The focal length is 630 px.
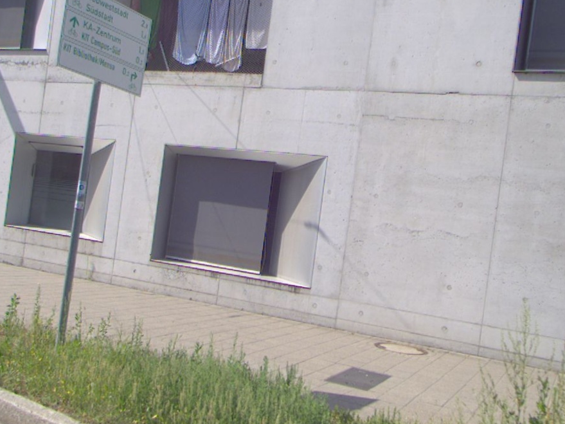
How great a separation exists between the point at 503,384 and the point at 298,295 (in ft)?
12.6

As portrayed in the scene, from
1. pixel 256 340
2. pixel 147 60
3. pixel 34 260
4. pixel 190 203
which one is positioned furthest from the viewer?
pixel 34 260

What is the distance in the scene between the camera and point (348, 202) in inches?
401

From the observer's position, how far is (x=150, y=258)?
38.9ft

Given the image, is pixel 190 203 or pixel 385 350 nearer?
pixel 385 350

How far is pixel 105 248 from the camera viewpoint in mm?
12322

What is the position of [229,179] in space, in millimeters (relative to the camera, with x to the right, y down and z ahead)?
(-966, -558, 11541)

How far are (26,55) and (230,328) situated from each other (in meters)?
8.09

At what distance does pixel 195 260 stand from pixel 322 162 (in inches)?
121

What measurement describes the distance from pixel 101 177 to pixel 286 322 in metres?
5.05

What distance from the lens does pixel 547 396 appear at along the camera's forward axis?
7075mm

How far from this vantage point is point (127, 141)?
1230 centimetres

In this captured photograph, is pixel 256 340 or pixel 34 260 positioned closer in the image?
pixel 256 340

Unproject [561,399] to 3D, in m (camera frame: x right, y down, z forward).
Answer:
(3.15, 2.04, 7.03)

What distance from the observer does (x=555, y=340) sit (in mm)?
8689

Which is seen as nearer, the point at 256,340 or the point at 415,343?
the point at 256,340

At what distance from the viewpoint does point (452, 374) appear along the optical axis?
7755mm

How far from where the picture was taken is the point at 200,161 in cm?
1184

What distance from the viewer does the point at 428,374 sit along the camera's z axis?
7604 millimetres

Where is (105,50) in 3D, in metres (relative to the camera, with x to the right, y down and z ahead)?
(-1.64, -1.43, 5.97)

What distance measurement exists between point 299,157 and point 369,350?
3.54 m

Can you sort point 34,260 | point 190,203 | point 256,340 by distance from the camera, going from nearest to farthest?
1. point 256,340
2. point 190,203
3. point 34,260

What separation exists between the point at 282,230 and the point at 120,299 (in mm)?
2968
